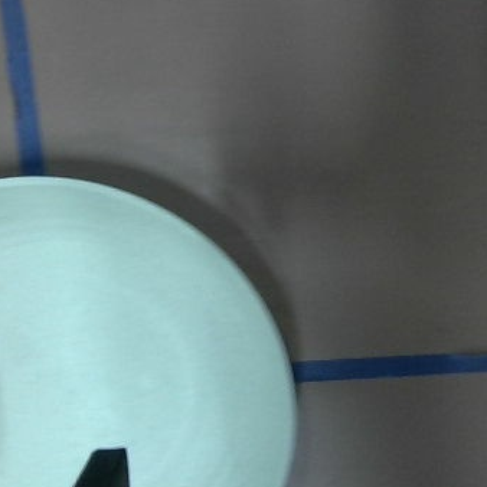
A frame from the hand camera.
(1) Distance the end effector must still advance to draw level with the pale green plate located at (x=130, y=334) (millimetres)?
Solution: Something like 138 millimetres.
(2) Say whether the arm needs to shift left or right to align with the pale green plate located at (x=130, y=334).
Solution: Looks like left.
